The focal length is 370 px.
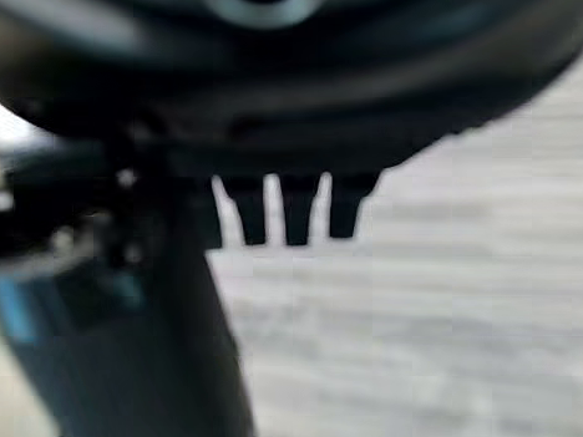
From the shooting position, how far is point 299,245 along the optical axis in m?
0.133

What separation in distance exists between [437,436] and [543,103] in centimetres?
57.6

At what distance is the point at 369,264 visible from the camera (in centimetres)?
63.4

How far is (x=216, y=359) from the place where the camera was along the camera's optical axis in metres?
0.068

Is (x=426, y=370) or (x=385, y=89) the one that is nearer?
(x=385, y=89)

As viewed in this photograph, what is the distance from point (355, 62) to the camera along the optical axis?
0.047m

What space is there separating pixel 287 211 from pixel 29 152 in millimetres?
67

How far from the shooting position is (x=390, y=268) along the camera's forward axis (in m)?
0.621

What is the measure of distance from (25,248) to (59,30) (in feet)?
0.104

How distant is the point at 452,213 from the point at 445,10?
2.107 ft

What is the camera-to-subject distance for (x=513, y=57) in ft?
0.164

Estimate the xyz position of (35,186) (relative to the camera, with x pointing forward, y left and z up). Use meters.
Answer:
(0.061, 0.041, 0.005)

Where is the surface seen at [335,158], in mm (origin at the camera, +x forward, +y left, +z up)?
(64, -7, 10)

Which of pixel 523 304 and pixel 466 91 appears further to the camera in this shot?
pixel 523 304

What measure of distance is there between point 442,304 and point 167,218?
0.583 metres

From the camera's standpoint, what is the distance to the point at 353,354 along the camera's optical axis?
1.882ft

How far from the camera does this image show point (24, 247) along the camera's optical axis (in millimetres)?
57

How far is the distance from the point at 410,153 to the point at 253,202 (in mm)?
46

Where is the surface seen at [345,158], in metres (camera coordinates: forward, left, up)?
(0.064, -0.009, 0.010)

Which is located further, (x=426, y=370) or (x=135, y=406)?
(x=426, y=370)

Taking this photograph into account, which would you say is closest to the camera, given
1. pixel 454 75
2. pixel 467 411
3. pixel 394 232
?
pixel 454 75

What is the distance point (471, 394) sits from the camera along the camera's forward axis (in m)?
0.504

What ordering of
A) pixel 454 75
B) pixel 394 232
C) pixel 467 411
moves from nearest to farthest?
pixel 454 75, pixel 467 411, pixel 394 232
